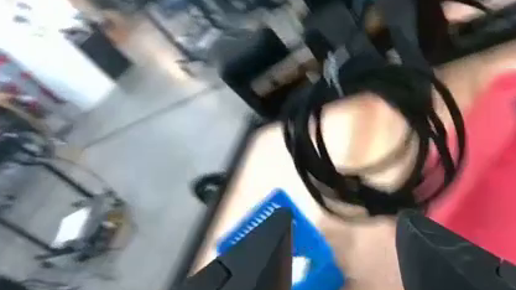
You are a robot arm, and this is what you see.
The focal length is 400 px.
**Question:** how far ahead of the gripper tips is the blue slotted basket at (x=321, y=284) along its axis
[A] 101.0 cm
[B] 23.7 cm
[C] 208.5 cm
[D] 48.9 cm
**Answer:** B

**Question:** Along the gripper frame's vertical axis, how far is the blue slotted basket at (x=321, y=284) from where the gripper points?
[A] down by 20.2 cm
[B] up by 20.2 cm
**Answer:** A

